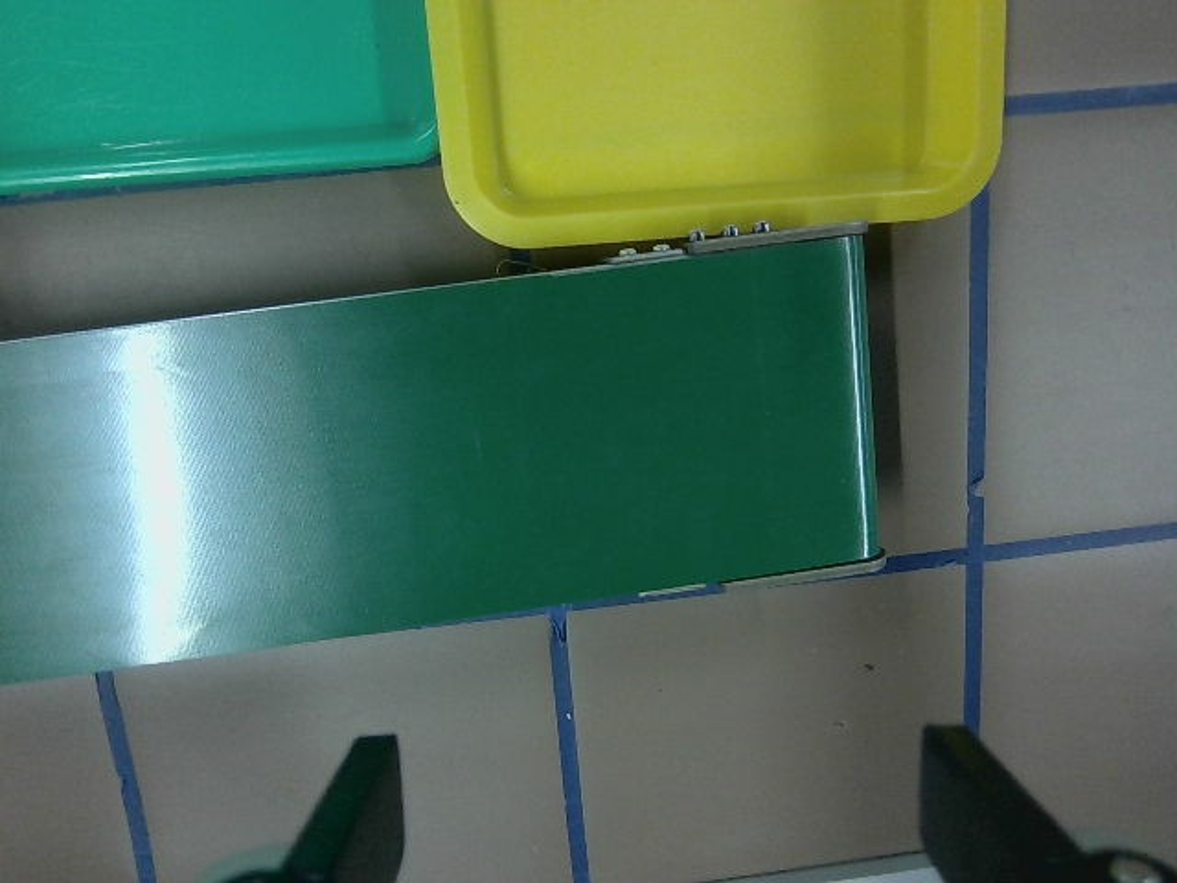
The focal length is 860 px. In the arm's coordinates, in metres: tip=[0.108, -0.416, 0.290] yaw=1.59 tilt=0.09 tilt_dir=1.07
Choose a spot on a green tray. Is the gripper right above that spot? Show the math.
Green tray: pixel (434, 455)
Where the gripper would land: (581, 492)
Gap right in the picture ≈ -0.066 m
Gap up in the picture ≈ 0.020 m
Picture right, in the arm's axes = (cos(yaw), sin(yaw)) = (cos(1.59), sin(1.59)) = (-0.019, 1.000)
Picture up, in the arm's axes = (-sin(yaw), cos(yaw)) = (-1.000, -0.019)
Move = gap right · picture right + gap up · picture up = -0.066 · (-0.019, 1.000) + 0.020 · (-1.000, -0.019) = (-0.019, -0.066) m
Target = tip + move = (0.108, -0.416) + (-0.019, -0.066) = (0.089, -0.482) m
Length of the move = √((-0.019)² + (-0.066)²) = 0.069 m
Lined up (within 0.02 m)? 0.069 ≥ 0.02, so no
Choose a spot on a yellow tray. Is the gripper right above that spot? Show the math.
Yellow tray: pixel (602, 120)
Where the gripper would land: (581, 492)
Gap right in the picture ≈ 0.017 m
Gap up in the picture ≈ 0.174 m
Picture right, in the arm's axes = (cos(yaw), sin(yaw)) = (cos(1.59), sin(1.59)) = (-0.019, 1.000)
Picture up, in the arm's axes = (-sin(yaw), cos(yaw)) = (-1.000, -0.019)
Move = gap right · picture right + gap up · picture up = 0.017 · (-0.019, 1.000) + 0.174 · (-1.000, -0.019) = (-0.174, 0.014) m
Target = tip + move = (0.108, -0.416) + (-0.174, 0.014) = (-0.066, -0.402) m
Length of the move = √((-0.174)² + 0.014²) = 0.175 m
Lined up (within 0.02 m)? 0.175 ≥ 0.02, so no
